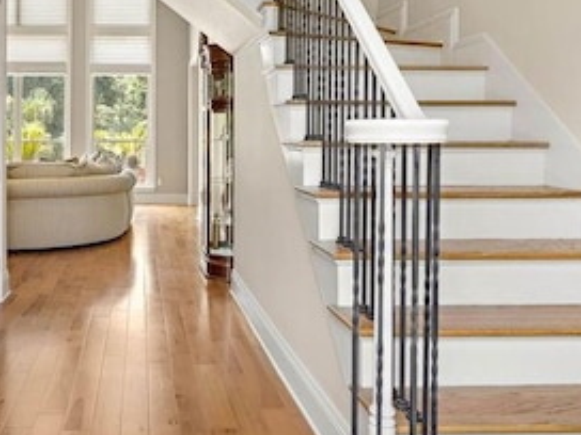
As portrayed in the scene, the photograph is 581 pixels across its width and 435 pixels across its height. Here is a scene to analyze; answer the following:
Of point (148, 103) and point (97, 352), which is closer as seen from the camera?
point (97, 352)

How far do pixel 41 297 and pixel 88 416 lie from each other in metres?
2.04

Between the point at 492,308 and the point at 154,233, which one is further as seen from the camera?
the point at 154,233

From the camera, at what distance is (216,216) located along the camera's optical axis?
530 cm

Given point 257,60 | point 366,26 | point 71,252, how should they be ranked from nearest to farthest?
point 366,26
point 257,60
point 71,252

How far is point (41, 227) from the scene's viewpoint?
6.08 meters

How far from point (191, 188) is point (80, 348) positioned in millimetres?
8016

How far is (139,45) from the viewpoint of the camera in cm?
1102

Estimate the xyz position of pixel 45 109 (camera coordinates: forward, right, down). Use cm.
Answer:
(1069, -413, -182)

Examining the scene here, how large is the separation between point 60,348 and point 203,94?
10.5 feet

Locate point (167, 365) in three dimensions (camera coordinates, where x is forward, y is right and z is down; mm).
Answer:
(3157, -591, 701)

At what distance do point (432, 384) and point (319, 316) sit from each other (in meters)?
0.83

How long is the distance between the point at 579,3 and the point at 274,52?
126cm

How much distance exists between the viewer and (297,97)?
3.00 meters

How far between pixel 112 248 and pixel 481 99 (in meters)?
4.13

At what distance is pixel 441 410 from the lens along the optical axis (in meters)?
2.01

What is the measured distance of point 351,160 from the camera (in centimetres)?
221

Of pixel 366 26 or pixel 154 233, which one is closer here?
pixel 366 26

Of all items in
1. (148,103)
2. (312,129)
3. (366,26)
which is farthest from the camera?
(148,103)

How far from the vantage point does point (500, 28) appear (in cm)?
347

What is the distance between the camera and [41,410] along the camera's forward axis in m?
2.53

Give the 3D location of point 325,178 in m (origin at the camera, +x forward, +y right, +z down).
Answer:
(2.56, 0.12, -0.15)

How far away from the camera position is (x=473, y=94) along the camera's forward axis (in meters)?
3.58
